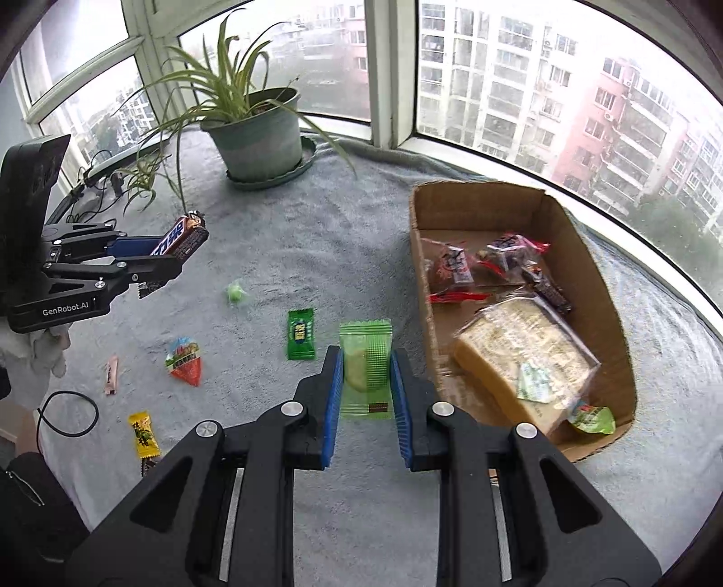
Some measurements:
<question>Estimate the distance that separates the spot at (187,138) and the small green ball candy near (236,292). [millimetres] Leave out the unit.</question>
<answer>597</answer>
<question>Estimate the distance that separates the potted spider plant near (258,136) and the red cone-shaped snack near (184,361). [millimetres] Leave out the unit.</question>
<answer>279</answer>
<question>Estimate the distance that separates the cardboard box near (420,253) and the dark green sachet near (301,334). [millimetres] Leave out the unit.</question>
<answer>122</answer>
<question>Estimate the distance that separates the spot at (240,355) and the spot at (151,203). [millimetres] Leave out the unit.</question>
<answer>395</answer>
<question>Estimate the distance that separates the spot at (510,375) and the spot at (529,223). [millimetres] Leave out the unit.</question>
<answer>201</answer>
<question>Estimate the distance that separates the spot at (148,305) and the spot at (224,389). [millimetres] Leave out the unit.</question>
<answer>165</answer>
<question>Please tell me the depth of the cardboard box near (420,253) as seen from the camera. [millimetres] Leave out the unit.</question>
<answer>204</answer>
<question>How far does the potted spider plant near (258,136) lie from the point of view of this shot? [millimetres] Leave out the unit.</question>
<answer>303</answer>
